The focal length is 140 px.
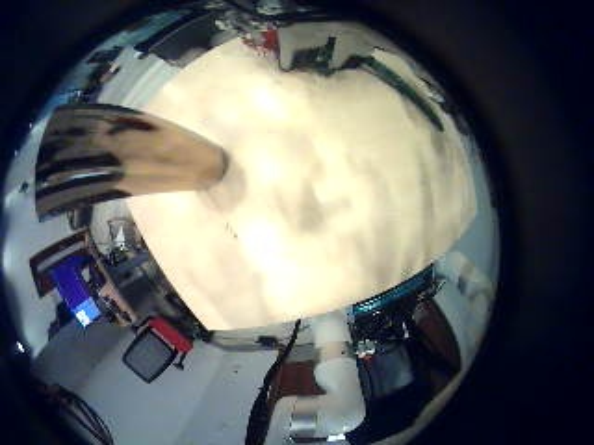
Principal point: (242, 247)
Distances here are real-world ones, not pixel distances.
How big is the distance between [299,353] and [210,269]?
167.6 centimetres

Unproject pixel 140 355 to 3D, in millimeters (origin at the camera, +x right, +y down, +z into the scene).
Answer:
(-1018, 1050, 893)

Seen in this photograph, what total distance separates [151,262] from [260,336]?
5.060ft

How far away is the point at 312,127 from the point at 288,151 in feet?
0.217

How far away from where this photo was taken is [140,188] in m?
0.123

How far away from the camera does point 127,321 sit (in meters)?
0.721

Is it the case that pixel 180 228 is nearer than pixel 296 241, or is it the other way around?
pixel 296 241

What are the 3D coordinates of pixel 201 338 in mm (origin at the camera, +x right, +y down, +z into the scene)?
(-580, 1210, 1573)

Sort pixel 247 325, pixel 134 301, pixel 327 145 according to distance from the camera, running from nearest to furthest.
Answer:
1. pixel 327 145
2. pixel 247 325
3. pixel 134 301

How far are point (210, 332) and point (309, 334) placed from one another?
1.233 metres

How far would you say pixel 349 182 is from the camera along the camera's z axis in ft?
0.633

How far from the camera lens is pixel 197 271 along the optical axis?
0.366m

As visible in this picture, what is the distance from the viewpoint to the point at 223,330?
1.554 meters

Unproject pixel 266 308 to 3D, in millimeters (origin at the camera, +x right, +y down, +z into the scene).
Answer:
(55, 163, 343)

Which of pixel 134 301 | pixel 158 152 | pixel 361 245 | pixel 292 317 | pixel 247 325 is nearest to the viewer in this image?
pixel 158 152

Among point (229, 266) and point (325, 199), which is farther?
point (229, 266)

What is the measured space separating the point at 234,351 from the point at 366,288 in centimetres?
185.5

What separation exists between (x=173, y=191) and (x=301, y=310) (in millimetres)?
372

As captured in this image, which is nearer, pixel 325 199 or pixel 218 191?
pixel 325 199

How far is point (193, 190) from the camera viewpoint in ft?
0.758

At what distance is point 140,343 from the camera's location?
960 millimetres

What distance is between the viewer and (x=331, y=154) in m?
0.186

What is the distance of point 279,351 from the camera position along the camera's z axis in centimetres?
131.2
